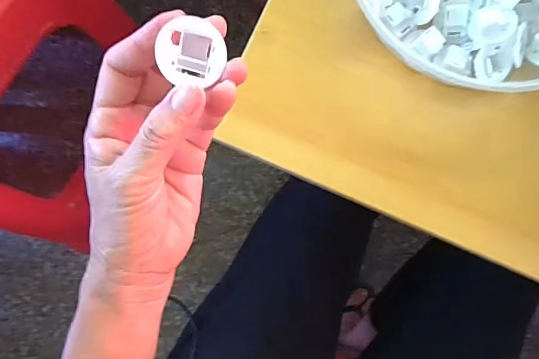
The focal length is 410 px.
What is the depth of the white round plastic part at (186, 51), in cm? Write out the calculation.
Endpoints: (154, 51), (227, 51)
Physical span ≈ 3.6 cm
Apparent span = 227 − 154 = 73 px
Depth = focal length × physical span ÷ apparent span = 410 × 3.6 ÷ 73 = 20.2 cm
